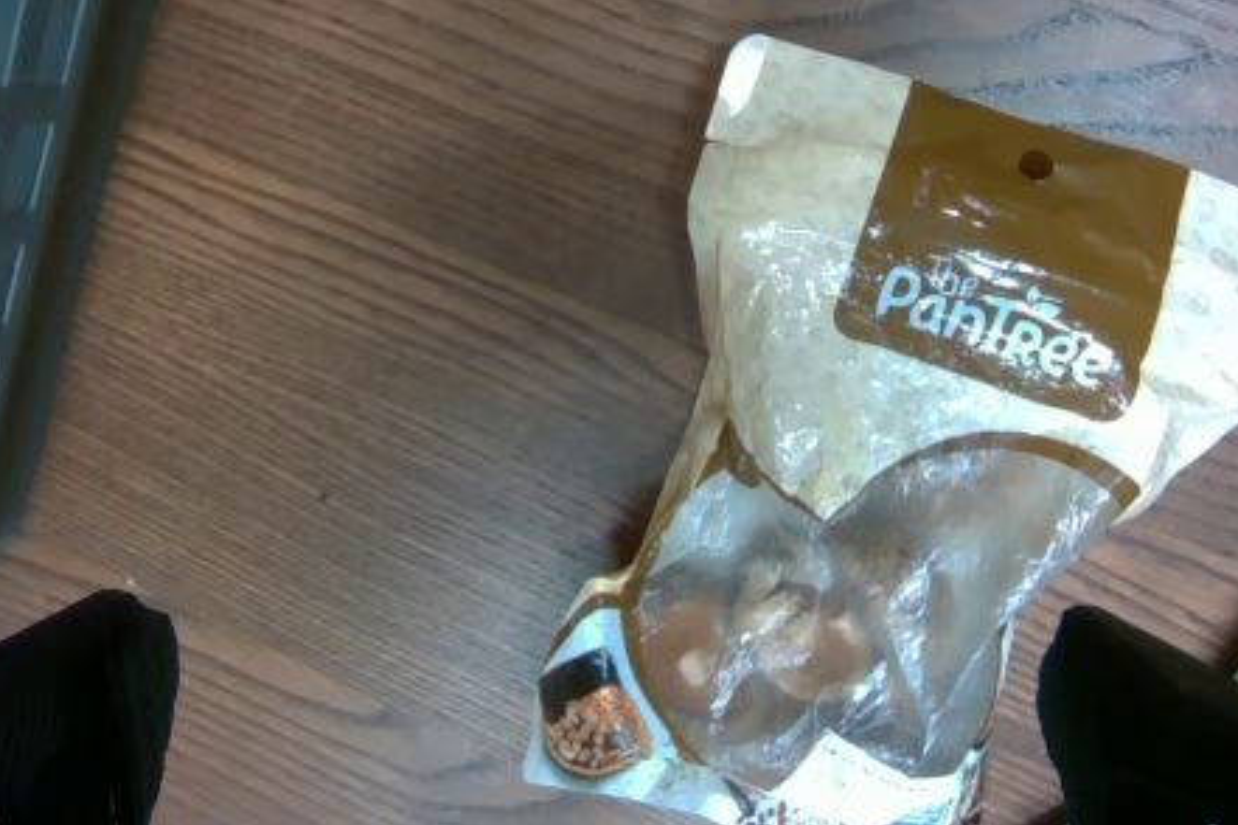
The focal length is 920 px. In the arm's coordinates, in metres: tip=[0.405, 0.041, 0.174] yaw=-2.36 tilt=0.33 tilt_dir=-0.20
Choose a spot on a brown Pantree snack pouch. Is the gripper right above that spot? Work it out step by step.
Brown Pantree snack pouch: at (1009, 307)
Going straight down, the gripper lands at: (704, 349)
Error right in the picture ≈ 0.072 m
Error up in the picture ≈ 0.019 m
Picture right, in the arm's axes = (cos(yaw), sin(yaw)) = (cos(-2.36), sin(-2.36)) = (-0.710, -0.704)
Picture up, in the arm's axes = (-sin(yaw), cos(yaw)) = (0.704, -0.710)
Move = error right × picture right + error up × picture up = 0.072 × (-0.710, -0.704) + 0.019 × (0.704, -0.710) = (-0.038, -0.064) m
Target = tip + move = (0.405, 0.041) + (-0.038, -0.064) = (0.367, -0.023) m
Distance to move = √((-0.038)² + (-0.064)²) = 0.074 m
Lined up (within 0.02 m)? 0.074 ≥ 0.02, so no
